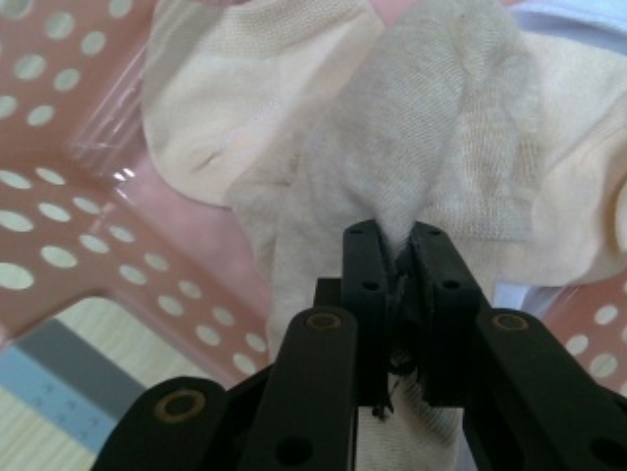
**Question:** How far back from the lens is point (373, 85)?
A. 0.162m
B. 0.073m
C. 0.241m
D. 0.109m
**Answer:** D

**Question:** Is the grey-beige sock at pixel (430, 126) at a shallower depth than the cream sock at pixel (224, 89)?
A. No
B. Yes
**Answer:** B

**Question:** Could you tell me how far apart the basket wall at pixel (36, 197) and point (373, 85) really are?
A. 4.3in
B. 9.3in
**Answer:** A

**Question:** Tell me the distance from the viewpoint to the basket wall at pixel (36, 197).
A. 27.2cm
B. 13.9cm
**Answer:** B

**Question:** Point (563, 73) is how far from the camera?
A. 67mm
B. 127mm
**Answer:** B

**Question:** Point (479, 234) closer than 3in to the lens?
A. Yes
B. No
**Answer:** B

